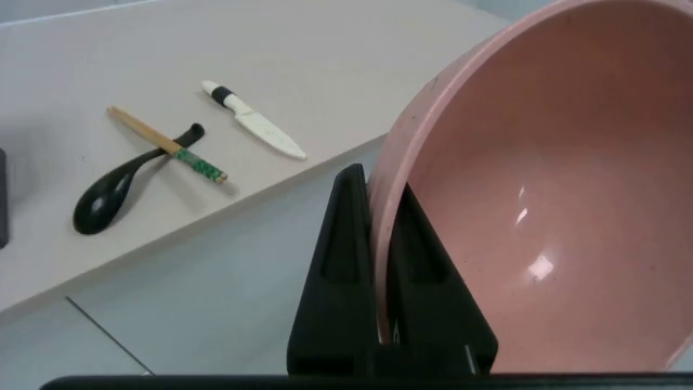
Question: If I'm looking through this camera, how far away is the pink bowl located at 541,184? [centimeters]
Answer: Roughly 15.3 cm from the viewpoint.

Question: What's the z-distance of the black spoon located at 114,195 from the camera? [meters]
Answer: It's roughly 0.321 m from the lens.

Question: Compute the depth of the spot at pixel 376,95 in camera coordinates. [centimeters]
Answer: 49.7 cm.

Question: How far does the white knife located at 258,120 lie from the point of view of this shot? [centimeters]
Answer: 42.8 cm or so.

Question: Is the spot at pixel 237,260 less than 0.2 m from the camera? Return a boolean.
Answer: false

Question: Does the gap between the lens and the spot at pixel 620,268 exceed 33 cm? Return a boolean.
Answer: false

